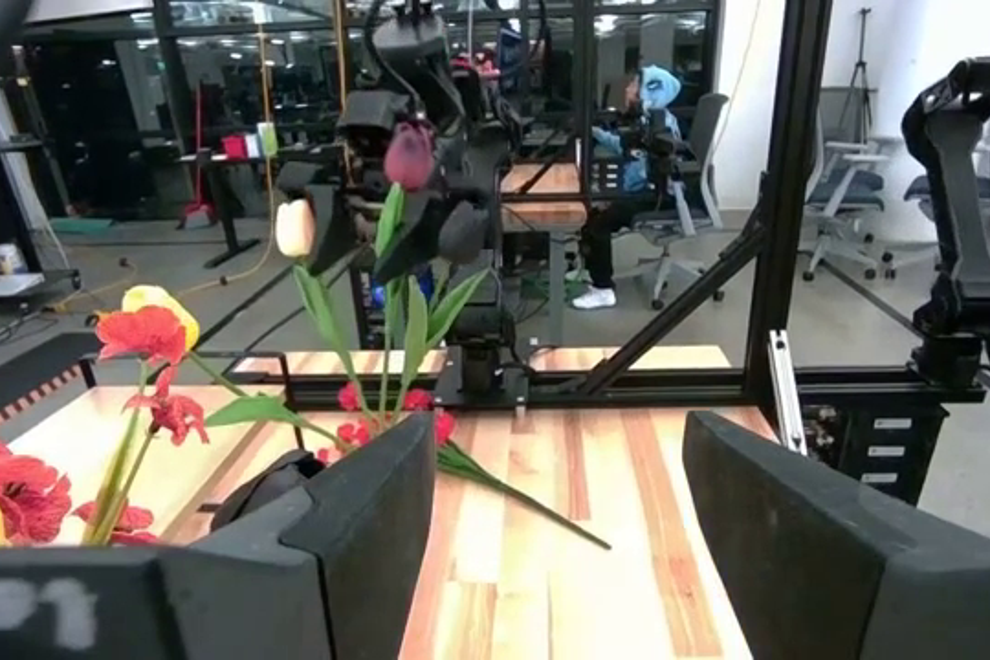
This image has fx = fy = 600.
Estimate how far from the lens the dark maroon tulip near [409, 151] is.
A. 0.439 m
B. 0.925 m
A
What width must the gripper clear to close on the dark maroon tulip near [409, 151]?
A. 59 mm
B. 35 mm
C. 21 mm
B
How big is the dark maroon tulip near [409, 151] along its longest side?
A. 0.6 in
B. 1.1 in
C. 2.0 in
C
